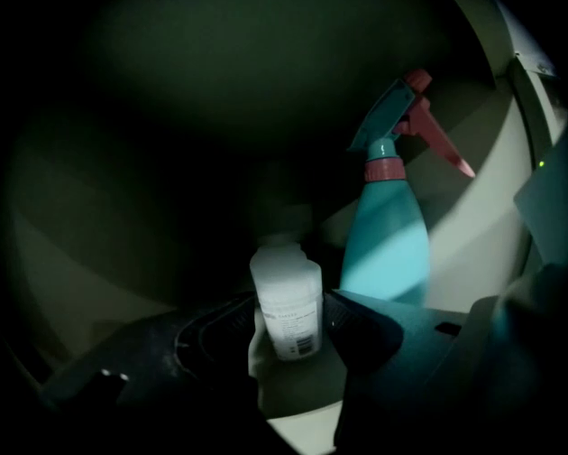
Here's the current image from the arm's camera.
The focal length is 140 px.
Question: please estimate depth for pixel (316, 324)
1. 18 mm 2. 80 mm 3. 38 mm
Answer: 2. 80 mm

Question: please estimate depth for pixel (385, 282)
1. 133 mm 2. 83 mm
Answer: 2. 83 mm

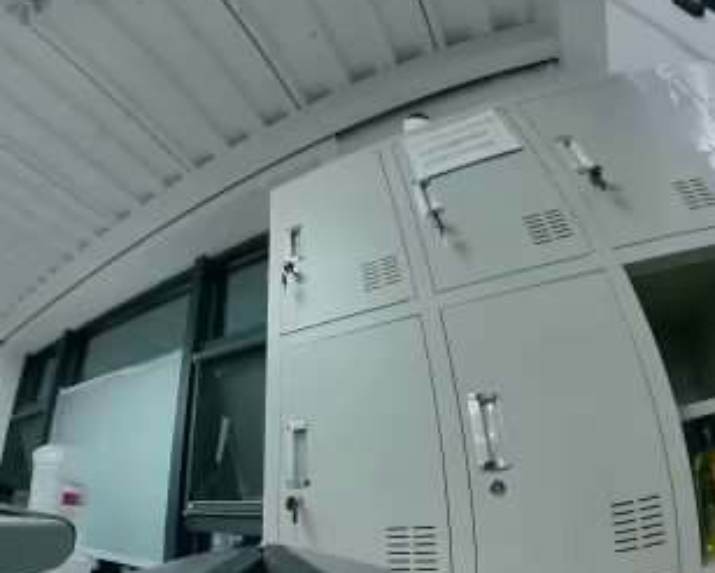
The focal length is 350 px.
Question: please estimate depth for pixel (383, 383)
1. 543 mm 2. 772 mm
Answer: 1. 543 mm

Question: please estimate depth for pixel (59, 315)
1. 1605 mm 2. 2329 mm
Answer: 2. 2329 mm

